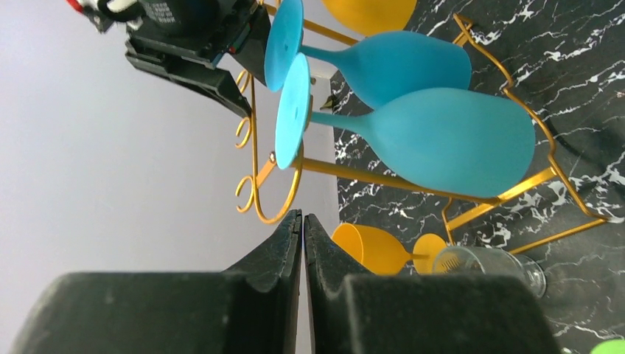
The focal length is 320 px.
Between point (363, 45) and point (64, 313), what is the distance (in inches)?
11.40

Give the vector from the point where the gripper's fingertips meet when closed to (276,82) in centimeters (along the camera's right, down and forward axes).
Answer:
(-2.2, -9.7, 10.8)

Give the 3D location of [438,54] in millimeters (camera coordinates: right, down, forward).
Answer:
(117, -111, 280)

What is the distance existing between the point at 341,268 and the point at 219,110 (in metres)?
0.708

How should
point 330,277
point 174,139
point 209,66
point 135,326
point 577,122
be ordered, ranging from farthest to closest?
point 174,139 > point 577,122 > point 209,66 > point 330,277 > point 135,326

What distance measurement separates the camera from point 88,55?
630 millimetres

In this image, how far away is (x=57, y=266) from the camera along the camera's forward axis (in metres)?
0.507

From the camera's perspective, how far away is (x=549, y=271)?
35.7 centimetres

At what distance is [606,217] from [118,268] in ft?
2.227

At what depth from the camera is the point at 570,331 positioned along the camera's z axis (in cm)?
33.1

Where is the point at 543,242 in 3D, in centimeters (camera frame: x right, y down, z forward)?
(27.4, 7.2, 36.4)

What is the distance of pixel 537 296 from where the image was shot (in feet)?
1.169

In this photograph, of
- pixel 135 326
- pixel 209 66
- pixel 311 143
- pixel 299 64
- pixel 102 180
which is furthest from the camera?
pixel 311 143

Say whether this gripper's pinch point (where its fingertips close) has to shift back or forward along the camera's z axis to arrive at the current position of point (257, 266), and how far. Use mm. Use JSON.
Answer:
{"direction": "back", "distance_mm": 66}

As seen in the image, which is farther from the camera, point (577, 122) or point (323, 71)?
point (323, 71)

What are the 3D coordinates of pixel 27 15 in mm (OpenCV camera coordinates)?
(-529, -311, 597)

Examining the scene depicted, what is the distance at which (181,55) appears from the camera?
26.5cm

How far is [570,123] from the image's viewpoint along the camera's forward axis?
359 mm

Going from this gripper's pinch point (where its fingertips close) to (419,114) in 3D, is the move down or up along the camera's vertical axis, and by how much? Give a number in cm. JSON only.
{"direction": "up", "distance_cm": 6.2}

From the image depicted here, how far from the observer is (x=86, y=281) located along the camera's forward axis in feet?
0.109

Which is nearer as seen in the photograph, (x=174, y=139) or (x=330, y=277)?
(x=330, y=277)

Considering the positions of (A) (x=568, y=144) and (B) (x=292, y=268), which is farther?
(A) (x=568, y=144)

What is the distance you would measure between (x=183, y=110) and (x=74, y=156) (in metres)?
0.222

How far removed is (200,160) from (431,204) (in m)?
0.464

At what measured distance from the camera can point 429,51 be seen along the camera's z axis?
0.278m

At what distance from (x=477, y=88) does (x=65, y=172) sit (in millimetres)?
697

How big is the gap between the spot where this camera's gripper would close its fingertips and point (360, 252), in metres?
0.319
